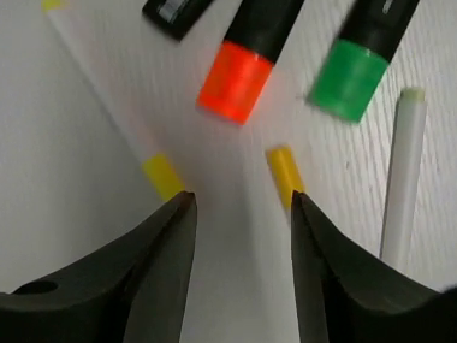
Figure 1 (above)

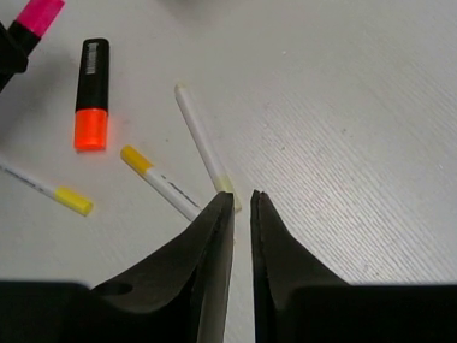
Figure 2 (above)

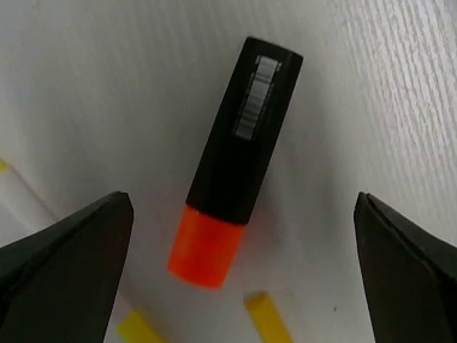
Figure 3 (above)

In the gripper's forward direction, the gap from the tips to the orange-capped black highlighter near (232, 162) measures 1.3 inches.
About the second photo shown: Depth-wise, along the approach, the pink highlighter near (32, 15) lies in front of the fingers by 8.2 inches.
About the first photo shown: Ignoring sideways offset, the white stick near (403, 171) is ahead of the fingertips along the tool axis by 2.2 inches.
